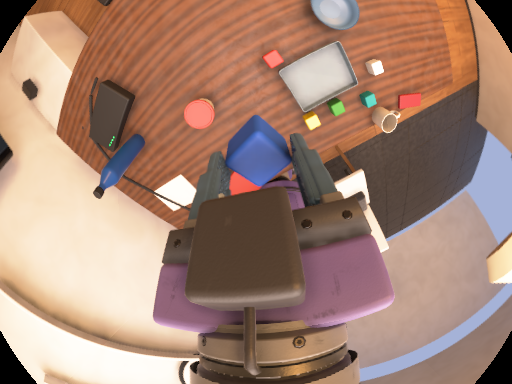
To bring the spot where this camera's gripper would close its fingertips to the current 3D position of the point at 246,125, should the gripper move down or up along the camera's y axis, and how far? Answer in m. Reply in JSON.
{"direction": "up", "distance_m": 0.027}

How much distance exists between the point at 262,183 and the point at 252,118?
0.06 metres

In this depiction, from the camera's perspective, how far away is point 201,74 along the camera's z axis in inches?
16.96

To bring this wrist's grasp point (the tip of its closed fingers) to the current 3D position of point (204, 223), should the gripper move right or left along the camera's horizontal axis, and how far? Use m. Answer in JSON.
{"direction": "left", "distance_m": 0.018}

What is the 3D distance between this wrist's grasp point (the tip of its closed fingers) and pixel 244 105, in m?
0.44

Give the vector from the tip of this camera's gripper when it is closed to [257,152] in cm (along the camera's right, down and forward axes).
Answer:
(-0.1, 0.2, -1.8)

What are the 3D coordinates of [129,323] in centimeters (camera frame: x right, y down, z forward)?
(-81.8, 85.0, 69.1)

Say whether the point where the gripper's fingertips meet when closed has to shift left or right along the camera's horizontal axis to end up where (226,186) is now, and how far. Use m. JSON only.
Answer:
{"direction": "left", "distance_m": 0.027}

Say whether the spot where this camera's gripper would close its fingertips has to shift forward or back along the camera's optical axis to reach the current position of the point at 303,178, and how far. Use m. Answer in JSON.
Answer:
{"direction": "back", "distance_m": 0.053}

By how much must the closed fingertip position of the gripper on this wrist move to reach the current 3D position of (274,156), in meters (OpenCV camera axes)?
(0.013, 0.004, -0.014)

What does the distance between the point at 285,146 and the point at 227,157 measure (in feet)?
0.17

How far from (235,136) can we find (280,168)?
0.174 ft

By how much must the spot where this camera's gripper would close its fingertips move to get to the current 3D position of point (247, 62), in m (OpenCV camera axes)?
(-0.027, -0.346, 0.261)

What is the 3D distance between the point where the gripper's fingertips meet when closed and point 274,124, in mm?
463

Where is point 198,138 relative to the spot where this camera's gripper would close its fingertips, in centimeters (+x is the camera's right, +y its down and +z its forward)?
(-21.0, -16.0, 43.7)

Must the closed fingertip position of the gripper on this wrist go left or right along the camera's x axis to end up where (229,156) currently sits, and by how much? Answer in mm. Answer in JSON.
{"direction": "left", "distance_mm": 24}

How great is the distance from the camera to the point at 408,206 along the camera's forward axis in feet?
7.40

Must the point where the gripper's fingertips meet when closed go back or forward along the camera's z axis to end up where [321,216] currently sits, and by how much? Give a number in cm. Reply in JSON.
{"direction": "back", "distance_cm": 8.6}

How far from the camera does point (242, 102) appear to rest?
509 mm

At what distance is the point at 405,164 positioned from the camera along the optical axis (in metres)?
1.61
